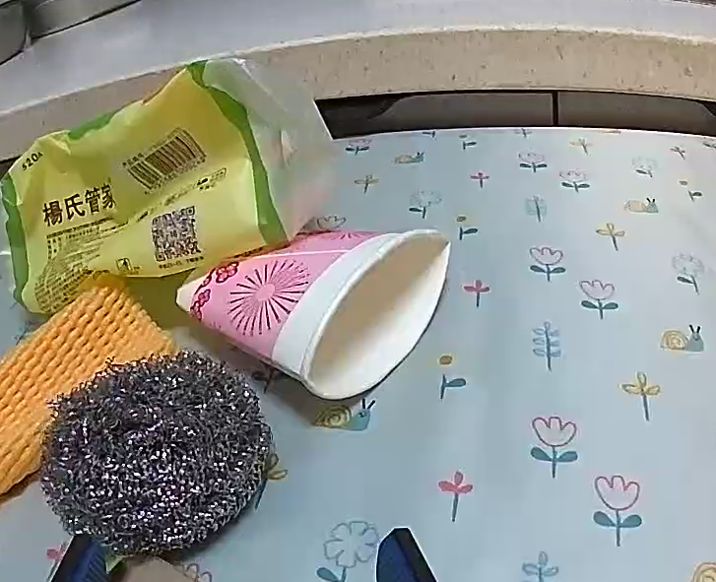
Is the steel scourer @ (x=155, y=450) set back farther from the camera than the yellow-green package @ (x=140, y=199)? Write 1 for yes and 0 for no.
0
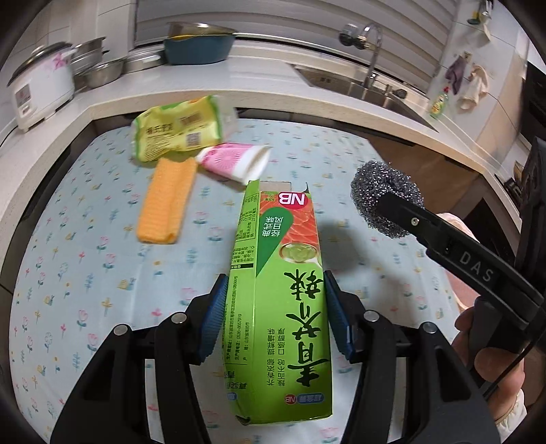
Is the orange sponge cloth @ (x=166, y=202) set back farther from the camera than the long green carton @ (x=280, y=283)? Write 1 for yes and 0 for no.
1
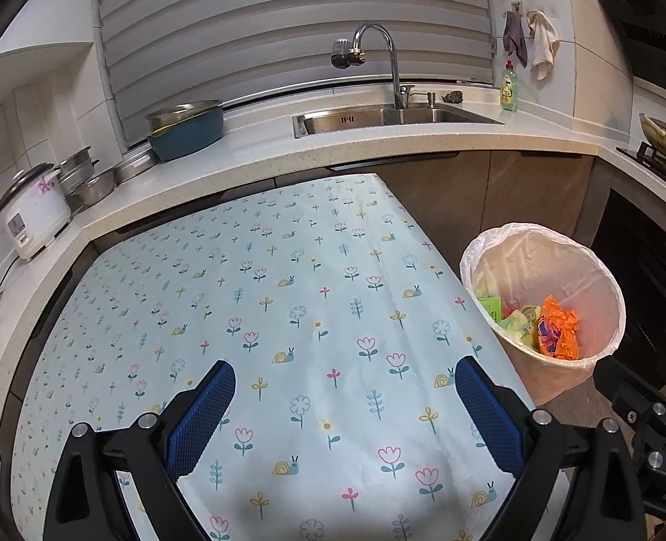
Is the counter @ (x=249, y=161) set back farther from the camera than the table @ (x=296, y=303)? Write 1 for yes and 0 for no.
1
